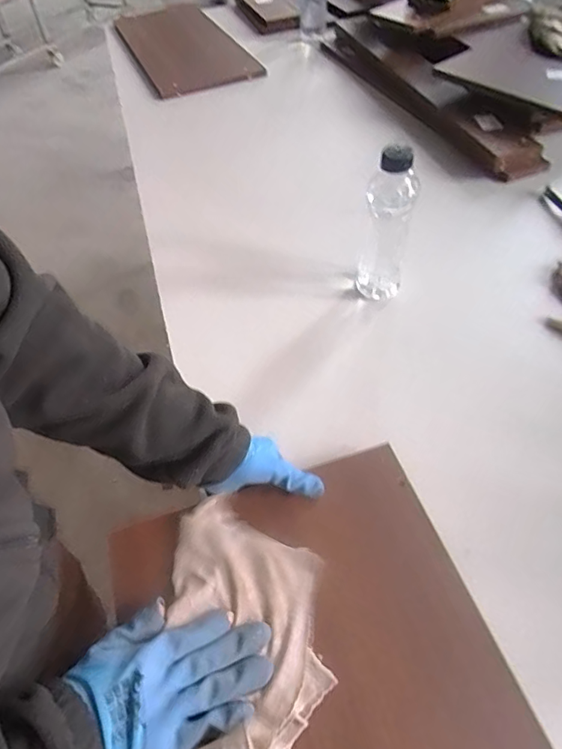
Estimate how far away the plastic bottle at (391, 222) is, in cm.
64.3
